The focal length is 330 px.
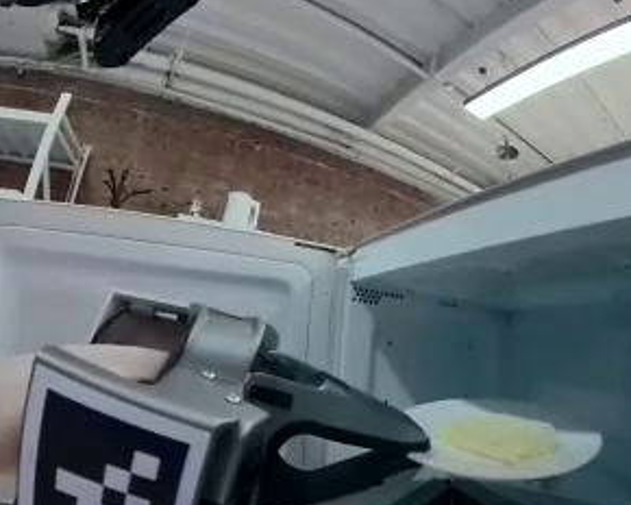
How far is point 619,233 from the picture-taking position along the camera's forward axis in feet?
0.292

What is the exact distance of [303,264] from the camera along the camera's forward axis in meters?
0.292

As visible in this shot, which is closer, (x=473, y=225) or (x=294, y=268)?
(x=473, y=225)

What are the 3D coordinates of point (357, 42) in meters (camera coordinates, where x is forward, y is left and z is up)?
(2.075, -0.185, 1.378)

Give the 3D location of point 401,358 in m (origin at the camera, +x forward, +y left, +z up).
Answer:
(0.307, -0.081, -0.104)

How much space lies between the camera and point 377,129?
2.617 metres

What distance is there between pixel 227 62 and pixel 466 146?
2.071 meters

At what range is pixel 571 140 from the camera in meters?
2.194

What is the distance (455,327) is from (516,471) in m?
0.222

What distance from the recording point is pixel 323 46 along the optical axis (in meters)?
2.180

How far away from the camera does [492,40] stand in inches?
58.87

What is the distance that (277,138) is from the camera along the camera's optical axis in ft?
8.733

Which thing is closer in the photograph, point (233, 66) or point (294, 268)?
point (294, 268)

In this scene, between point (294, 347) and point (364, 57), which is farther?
point (364, 57)

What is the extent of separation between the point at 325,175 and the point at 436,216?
8.652ft

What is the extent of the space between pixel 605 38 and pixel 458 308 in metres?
1.696

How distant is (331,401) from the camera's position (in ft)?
0.490

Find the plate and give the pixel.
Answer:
[503, 447]
